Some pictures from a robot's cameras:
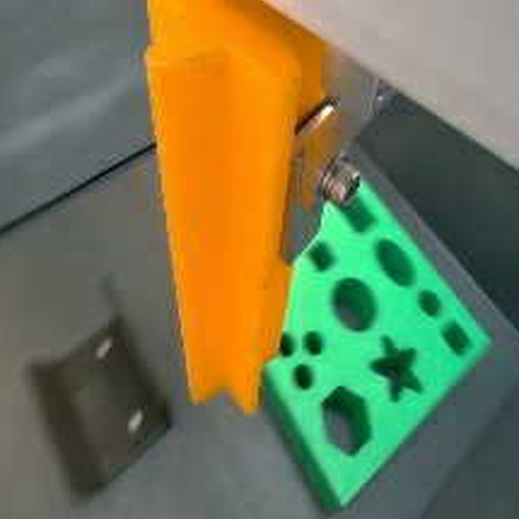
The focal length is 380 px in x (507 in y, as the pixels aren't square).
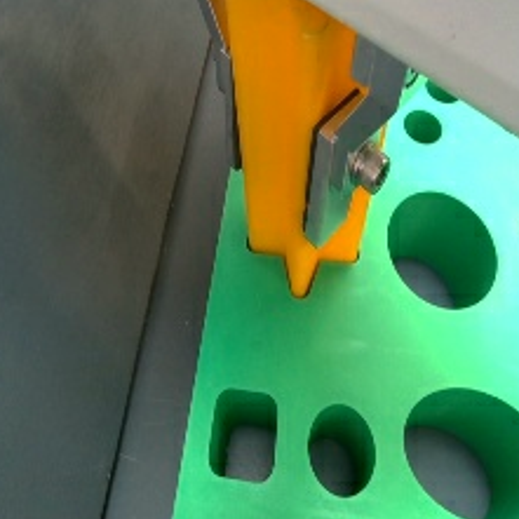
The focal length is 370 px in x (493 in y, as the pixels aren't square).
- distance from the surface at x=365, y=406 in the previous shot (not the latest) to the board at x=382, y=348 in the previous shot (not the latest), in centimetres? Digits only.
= 5.4
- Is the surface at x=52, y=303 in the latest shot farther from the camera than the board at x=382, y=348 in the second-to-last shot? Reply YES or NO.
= NO
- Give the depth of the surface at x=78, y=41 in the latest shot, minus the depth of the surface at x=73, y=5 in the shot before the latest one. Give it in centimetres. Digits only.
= -26.6
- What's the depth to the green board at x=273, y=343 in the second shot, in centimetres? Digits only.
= 15.5
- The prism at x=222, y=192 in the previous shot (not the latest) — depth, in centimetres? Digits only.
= 11.8
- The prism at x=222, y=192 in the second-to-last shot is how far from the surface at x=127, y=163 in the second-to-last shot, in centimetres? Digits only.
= 47.6
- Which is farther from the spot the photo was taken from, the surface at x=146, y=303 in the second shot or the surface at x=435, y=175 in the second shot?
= surface at x=146, y=303 in the second shot
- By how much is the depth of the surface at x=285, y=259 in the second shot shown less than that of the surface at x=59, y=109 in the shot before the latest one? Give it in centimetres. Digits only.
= 32.9
